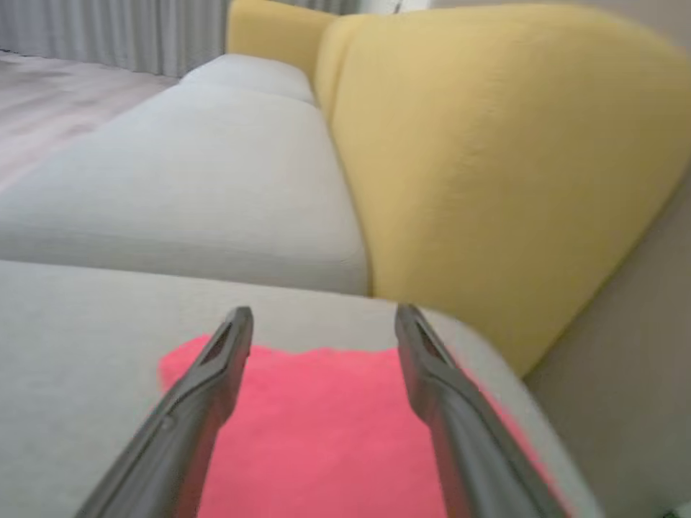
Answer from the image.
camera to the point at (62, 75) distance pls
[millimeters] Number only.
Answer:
2397
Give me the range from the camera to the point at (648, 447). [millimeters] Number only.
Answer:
445
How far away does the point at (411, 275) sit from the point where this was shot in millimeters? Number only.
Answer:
498
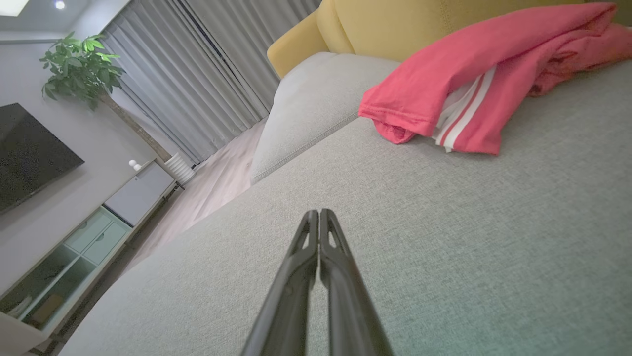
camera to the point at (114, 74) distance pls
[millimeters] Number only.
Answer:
2610
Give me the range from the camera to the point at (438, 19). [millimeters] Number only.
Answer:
480
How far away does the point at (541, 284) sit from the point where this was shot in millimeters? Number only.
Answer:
124
